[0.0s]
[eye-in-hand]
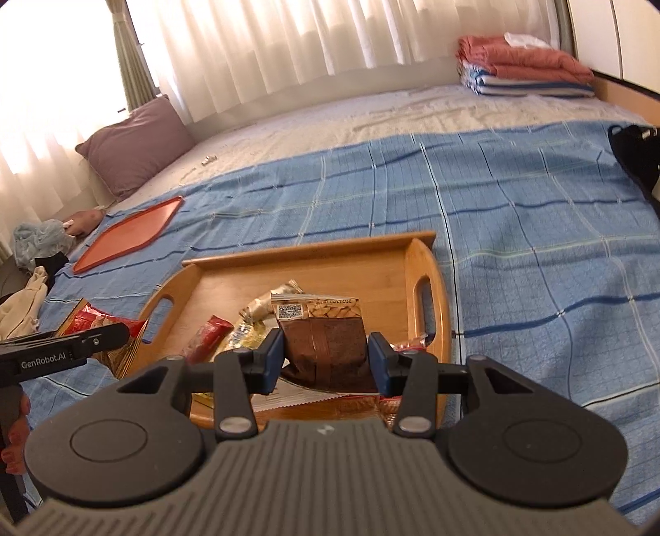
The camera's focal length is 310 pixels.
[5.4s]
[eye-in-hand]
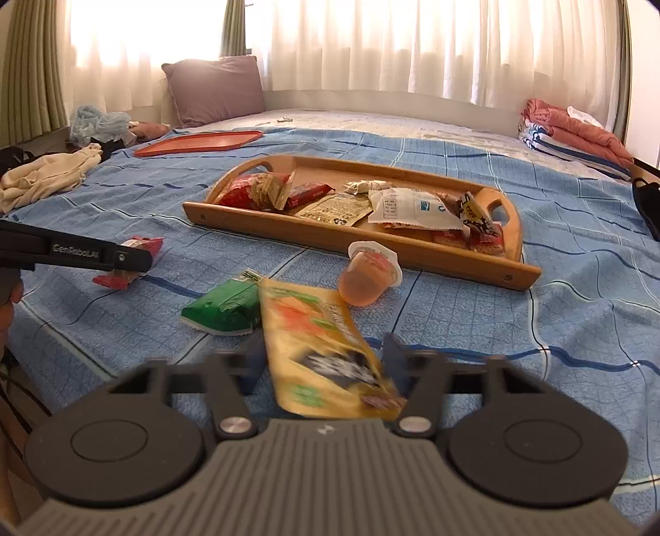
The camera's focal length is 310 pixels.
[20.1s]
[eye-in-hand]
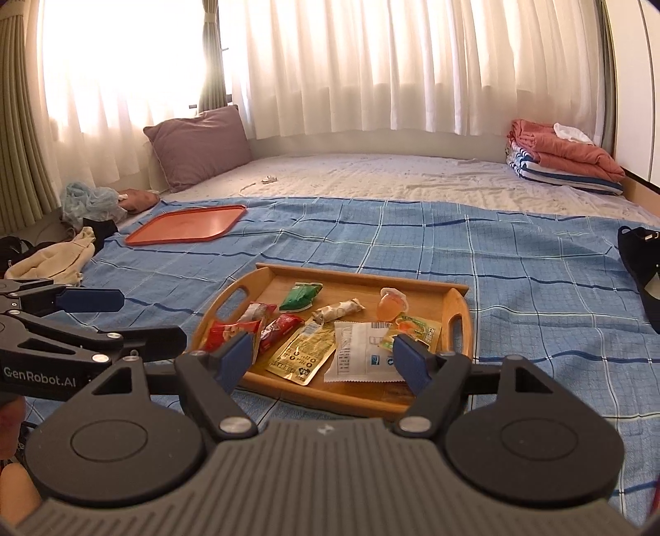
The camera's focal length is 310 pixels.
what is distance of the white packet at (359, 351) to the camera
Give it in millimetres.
334
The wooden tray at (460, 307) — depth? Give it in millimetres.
400
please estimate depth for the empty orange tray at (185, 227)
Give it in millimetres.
847
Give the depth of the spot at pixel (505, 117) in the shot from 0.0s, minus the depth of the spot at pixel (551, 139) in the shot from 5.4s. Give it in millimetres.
-249
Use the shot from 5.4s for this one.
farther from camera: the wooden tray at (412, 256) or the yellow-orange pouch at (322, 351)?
wooden tray
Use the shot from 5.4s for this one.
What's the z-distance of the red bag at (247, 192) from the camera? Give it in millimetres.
320
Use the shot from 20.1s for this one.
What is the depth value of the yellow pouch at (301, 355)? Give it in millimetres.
372
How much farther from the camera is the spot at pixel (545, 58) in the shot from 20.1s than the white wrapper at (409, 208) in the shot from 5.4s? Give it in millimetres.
730
